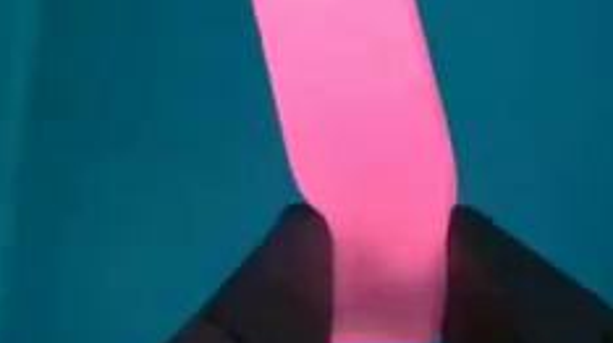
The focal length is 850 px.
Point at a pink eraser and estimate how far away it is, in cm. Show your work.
Position in the image: (362, 119)
Edge pixels: (288, 161), (443, 122)
Size in the image = √((443 − 288)² + (161 − 122)²) = 160 px
Physical size ≈ 2.0 cm
Depth = focal length × physical size ÷ size in the image = 850 × 2.0 ÷ 160 = 10.6 cm
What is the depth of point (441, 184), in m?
0.103
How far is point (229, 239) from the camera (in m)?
0.199
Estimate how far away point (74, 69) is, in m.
0.191
